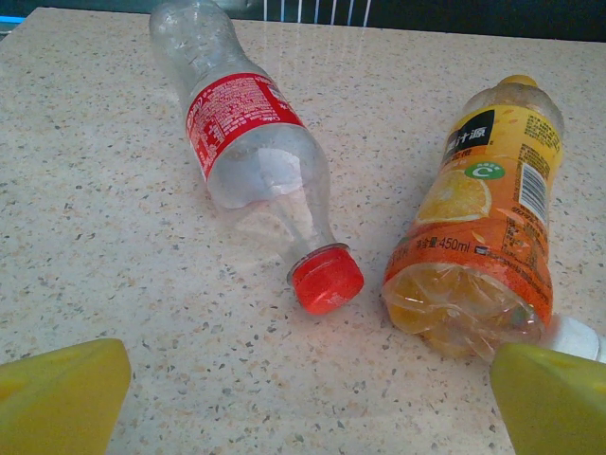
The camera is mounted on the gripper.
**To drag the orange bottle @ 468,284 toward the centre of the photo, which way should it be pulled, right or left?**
left

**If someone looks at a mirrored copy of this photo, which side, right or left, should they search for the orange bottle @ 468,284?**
left

